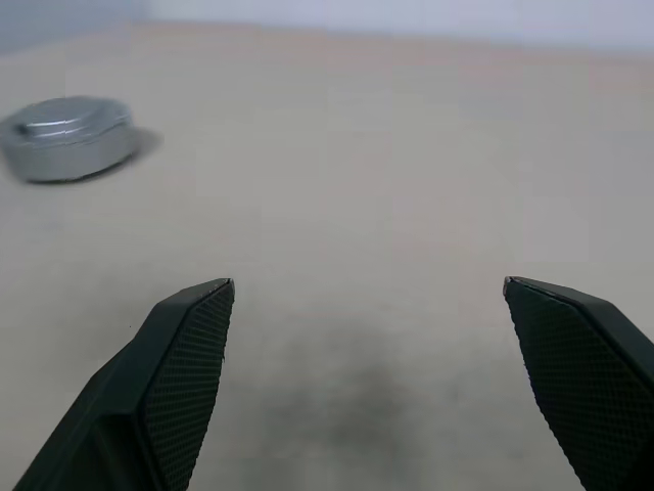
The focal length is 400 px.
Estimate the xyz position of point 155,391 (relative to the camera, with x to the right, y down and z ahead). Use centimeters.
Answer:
(-2.5, 2.2, 6.2)

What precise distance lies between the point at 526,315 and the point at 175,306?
7.6 cm

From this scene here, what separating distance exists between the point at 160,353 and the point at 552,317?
0.245 feet

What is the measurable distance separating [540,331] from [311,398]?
3.38 inches

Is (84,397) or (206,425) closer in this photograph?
(84,397)

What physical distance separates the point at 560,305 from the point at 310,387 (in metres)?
0.096

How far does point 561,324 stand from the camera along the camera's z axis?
0.259 ft

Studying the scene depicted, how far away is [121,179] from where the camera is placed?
27.4 centimetres

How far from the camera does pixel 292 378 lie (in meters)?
0.152

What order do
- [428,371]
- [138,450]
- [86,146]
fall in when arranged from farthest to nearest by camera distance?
[86,146] → [428,371] → [138,450]

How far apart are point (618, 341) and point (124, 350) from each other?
8.2 centimetres

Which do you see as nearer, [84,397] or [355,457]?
[84,397]

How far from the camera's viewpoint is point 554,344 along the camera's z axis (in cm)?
8.1

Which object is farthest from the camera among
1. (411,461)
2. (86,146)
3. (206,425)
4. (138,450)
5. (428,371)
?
(86,146)

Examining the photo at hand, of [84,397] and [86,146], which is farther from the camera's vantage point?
[86,146]

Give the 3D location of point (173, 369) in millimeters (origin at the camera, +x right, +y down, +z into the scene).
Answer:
(-25, 20, 67)

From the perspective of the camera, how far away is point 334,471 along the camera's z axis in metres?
0.123

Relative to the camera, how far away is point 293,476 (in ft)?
0.394

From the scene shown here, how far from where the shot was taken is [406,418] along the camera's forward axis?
13.8cm

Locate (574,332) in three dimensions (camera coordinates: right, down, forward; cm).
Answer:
(4.6, 1.6, 7.5)

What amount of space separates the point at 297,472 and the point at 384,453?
2.8 centimetres

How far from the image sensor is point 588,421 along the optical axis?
2.78 inches

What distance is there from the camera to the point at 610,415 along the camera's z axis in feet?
0.216
